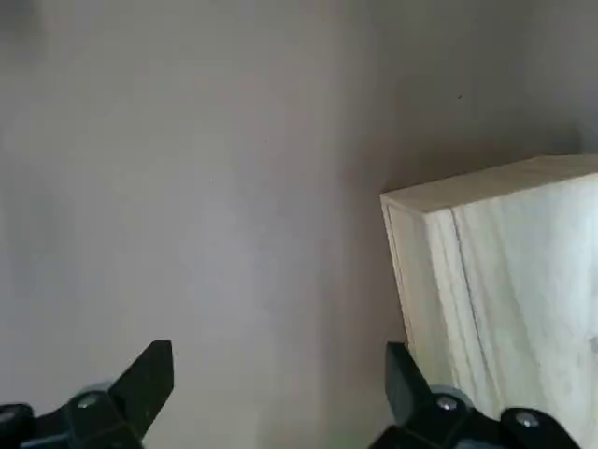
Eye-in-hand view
Is distance camera to the point at (566,211) smaller than 80 centimetres? Yes or no? -> Yes.
Could you check if the point at (487,253) is closer to the camera than 20 centimetres? Yes or no? -> No.
Of the point at (175,367) and the point at (480,369), which lies nearer to the camera? -> The point at (480,369).
Of the point at (545,431) and the point at (317,299), which lies nearer to the camera? -> The point at (545,431).
